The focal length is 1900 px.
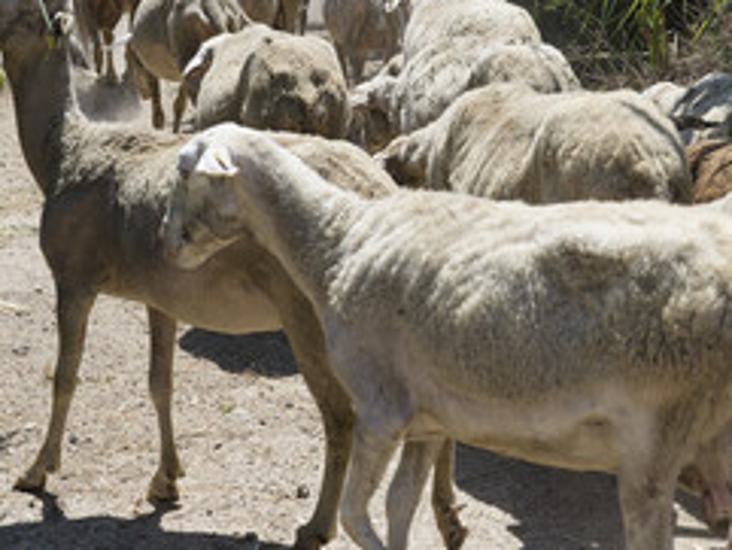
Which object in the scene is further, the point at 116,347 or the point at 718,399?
the point at 116,347

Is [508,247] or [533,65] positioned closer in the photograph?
[508,247]

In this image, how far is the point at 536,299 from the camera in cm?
476

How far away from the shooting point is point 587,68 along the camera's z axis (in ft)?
37.2

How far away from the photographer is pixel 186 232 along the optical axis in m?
5.62

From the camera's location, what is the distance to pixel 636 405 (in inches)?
184

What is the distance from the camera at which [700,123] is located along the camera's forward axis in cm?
804

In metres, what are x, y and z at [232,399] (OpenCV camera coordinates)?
(-0.53, 0.49, 7.67)

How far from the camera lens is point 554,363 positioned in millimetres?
4728

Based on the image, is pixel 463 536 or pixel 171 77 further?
pixel 171 77

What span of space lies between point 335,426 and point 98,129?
161 centimetres

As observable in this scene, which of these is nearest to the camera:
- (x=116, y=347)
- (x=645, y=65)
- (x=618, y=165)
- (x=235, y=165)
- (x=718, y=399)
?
(x=718, y=399)

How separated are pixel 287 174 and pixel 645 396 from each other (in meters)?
1.37

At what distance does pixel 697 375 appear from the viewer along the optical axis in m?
4.62

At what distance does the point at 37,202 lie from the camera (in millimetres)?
10568

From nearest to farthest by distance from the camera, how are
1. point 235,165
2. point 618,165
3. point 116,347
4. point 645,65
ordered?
point 235,165 → point 618,165 → point 116,347 → point 645,65

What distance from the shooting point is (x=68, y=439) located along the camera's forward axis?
7.22 m

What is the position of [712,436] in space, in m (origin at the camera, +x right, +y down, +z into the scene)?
(0.87, 0.40, 4.76)

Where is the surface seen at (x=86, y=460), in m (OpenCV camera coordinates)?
(-1.01, 0.67, 7.04)

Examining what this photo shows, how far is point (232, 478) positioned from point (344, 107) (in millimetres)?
2548

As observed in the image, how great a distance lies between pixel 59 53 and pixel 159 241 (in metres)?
1.14

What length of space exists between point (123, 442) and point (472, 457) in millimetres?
1313

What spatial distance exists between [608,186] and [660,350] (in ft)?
6.99
